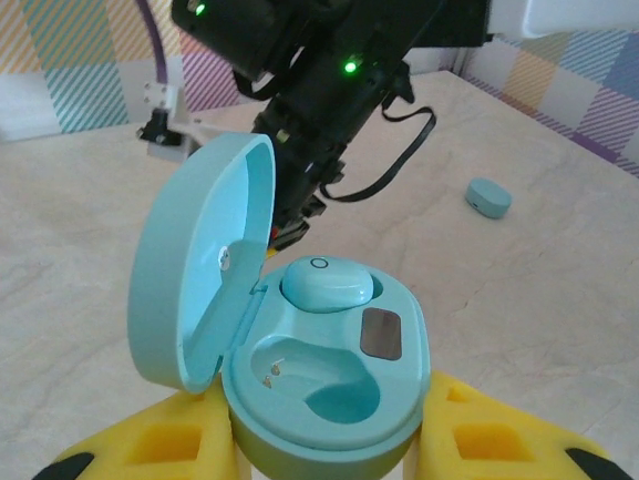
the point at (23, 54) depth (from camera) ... 51.1 centimeters
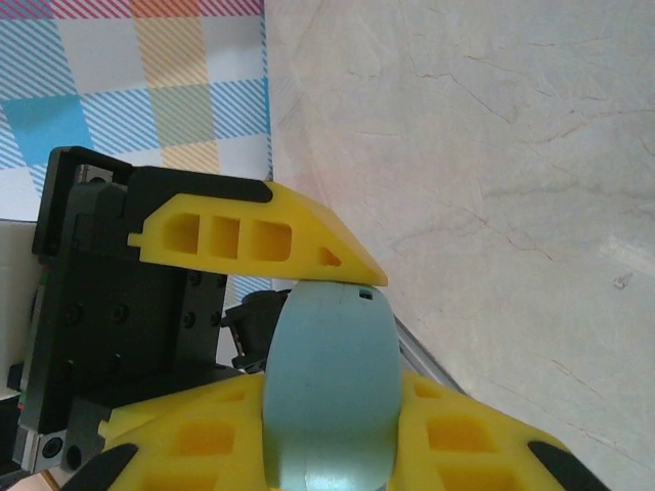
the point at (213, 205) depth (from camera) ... 10.8 centimeters
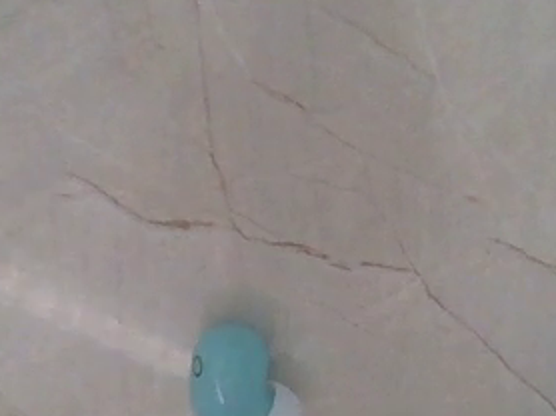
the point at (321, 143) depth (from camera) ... 14.7 centimeters
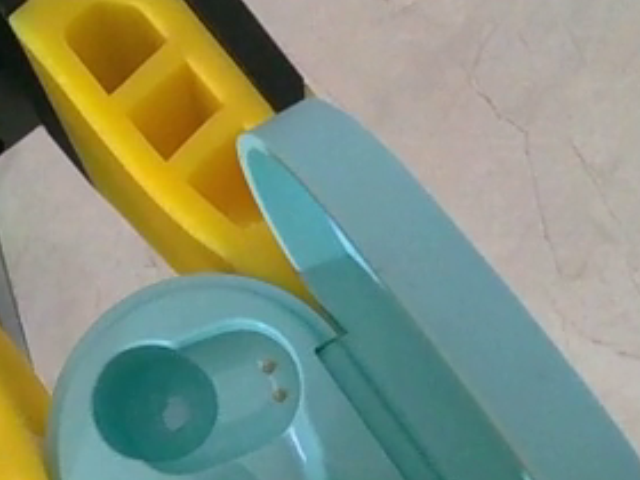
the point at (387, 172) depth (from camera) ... 8.0 centimeters
